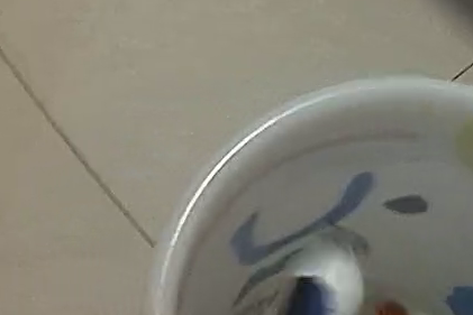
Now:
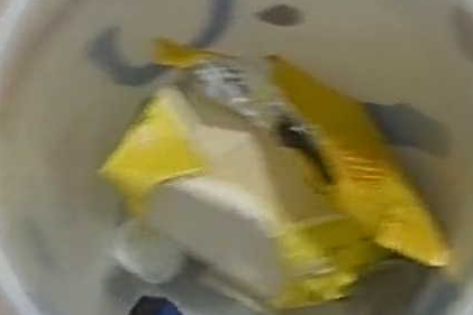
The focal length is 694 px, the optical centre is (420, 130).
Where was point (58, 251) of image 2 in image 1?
out of view
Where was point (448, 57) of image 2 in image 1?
out of view
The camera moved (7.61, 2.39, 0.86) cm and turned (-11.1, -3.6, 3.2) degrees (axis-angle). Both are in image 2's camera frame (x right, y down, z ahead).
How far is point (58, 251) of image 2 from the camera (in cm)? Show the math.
In image 1: out of view, so can't triangulate
Depth ≈ 22.7 cm
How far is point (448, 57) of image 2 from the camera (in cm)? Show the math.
In image 1: out of view, so can't triangulate
Depth ≈ 25.8 cm
